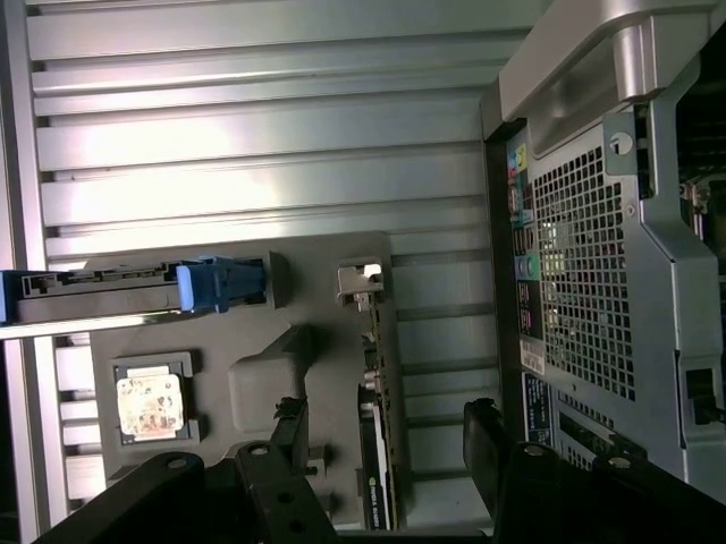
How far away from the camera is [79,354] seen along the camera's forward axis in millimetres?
321

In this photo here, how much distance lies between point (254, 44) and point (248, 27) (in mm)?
13

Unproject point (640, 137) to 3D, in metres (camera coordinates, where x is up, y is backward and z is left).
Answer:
(0.055, -0.174, -0.110)

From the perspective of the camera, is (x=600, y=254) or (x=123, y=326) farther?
(x=600, y=254)

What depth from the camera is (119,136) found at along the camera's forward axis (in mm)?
321

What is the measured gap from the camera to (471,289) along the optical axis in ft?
1.06

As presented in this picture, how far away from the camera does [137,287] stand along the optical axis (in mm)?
168

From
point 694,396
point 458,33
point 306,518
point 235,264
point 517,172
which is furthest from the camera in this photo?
point 458,33

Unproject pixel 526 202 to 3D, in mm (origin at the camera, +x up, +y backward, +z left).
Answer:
(47, -278, -103)

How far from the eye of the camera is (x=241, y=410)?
0.18 m

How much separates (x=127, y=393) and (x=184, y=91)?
0.22m

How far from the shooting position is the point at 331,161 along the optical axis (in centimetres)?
32.1

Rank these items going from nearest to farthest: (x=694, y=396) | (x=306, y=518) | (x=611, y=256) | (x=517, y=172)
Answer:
(x=306, y=518), (x=694, y=396), (x=611, y=256), (x=517, y=172)

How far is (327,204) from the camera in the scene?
322 mm

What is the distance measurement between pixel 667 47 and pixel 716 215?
204 millimetres

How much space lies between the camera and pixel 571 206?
0.22 meters

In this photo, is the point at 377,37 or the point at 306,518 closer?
the point at 306,518

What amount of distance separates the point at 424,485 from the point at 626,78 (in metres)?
0.28

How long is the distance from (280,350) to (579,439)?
199 millimetres

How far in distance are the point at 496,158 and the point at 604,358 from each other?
0.513 ft

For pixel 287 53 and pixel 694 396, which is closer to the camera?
pixel 694 396

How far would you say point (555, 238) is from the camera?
0.808 feet

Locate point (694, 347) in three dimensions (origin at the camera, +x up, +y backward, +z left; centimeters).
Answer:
(-2.5, -15.7, -11.8)
